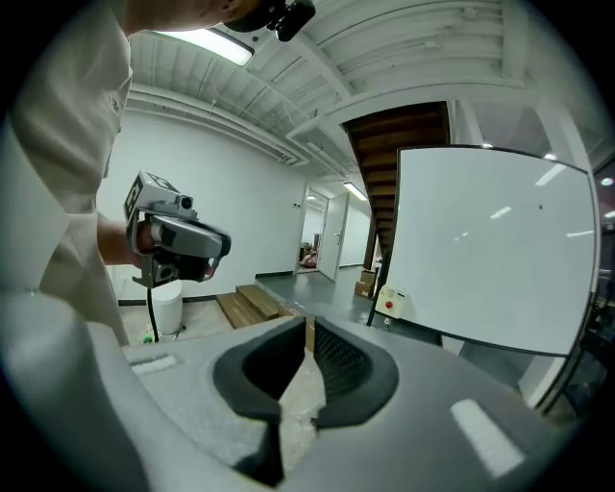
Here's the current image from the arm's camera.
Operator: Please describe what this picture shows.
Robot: The picture shows a fisheye view of a white-walled room with a large whiteboard on the right, the underside of a wooden staircase behind it, an open doorway, and a person on the left with a handheld device at the hand.
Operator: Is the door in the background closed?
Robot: No, it is open.
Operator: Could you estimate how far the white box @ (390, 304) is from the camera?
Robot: around 1.8 ft
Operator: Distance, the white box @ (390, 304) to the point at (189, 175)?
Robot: around 8.4 ft
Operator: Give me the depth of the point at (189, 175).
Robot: around 5.1 ft
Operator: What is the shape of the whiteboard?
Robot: The whiteboard is rectangular, though the lens makes its edges appear curved.
